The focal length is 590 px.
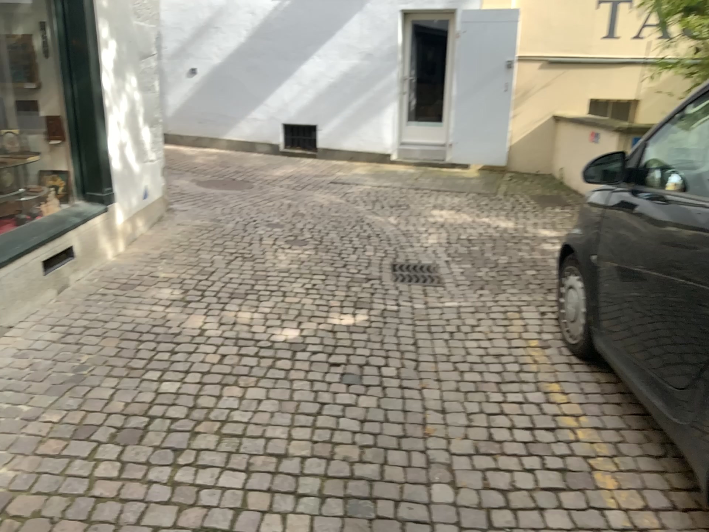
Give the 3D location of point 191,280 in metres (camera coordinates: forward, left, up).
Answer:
(4.09, 1.09, -0.09)

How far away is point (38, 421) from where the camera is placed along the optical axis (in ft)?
7.86

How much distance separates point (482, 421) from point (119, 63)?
12.3ft

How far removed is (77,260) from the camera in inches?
155

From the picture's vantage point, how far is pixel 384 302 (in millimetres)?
3898

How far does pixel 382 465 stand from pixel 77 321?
2003 mm

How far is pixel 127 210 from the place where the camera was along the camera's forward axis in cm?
485

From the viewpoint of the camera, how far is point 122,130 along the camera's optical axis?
4637mm

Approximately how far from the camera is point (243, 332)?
10.9 ft

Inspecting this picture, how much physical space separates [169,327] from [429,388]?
151 cm

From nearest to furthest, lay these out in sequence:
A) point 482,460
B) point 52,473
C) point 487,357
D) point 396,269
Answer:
1. point 52,473
2. point 482,460
3. point 487,357
4. point 396,269

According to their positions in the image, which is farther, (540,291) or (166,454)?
(540,291)

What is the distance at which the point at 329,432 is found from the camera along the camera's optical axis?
2.45m

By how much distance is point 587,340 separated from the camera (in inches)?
124

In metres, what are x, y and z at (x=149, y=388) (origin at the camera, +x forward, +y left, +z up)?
(2.69, 0.90, -0.55)

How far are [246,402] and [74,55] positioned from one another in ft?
9.90

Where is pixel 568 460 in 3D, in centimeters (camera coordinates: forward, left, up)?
(230, -85, -75)

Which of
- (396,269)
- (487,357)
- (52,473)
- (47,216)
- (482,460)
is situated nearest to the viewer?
(52,473)

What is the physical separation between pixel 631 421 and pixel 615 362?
0.29 metres

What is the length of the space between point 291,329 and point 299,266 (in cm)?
117

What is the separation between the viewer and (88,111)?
14.2 feet

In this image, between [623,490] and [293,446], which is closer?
[623,490]

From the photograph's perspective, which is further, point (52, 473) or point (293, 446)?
point (293, 446)
